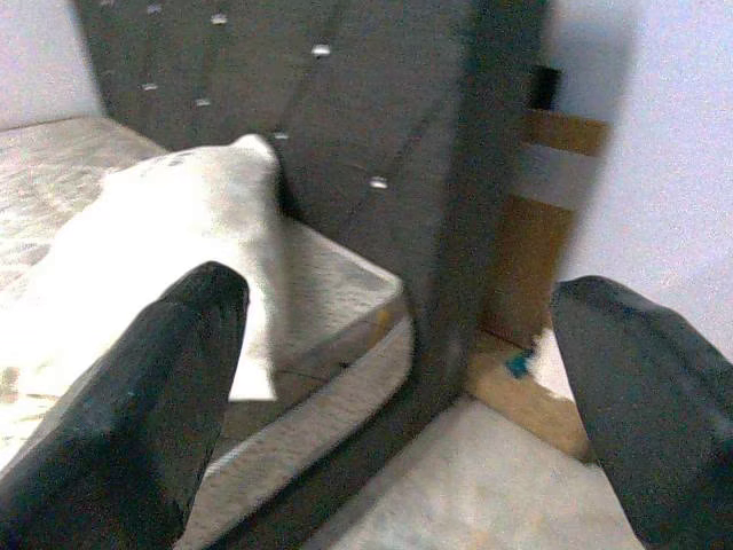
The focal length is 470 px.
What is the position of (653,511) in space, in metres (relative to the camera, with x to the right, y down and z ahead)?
(0.044, 0.037, 0.071)

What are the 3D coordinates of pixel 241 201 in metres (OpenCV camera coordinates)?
(-0.182, -0.101, 0.679)

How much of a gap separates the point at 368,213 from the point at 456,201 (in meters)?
0.16

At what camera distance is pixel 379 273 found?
783 mm

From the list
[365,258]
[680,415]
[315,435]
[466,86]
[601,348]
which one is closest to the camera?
[680,415]

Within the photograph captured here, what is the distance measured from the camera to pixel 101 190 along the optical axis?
1.05 m

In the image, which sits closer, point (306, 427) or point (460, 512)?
point (306, 427)

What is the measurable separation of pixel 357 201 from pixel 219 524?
1.669 feet

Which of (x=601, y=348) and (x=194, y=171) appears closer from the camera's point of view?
(x=601, y=348)

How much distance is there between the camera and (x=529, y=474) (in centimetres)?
90.1

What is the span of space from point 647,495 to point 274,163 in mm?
860

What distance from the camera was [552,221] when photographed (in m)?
0.96

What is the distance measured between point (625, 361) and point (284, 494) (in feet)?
2.32

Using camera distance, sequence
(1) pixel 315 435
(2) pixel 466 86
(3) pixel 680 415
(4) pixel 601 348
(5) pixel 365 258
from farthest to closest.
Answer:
(5) pixel 365 258
(1) pixel 315 435
(2) pixel 466 86
(4) pixel 601 348
(3) pixel 680 415

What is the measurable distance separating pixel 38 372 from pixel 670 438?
1.921ft

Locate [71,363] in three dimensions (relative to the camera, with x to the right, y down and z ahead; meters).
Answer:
(-0.309, 0.097, 0.488)

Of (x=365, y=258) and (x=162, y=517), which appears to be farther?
(x=365, y=258)

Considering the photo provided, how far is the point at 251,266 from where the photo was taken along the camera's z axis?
53.6cm

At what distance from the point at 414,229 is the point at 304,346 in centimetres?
24.1

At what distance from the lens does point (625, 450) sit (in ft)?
0.26

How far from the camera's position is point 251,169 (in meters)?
0.79

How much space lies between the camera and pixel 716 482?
6.0 centimetres

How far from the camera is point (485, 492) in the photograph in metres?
0.87
